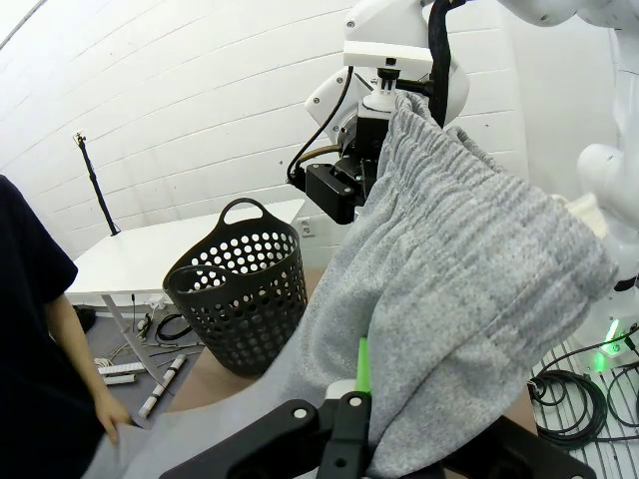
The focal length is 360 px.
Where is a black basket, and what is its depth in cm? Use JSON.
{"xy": [236, 284], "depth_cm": 49.7}
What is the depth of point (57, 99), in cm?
178.5
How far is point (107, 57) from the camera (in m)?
1.620
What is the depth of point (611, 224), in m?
0.468
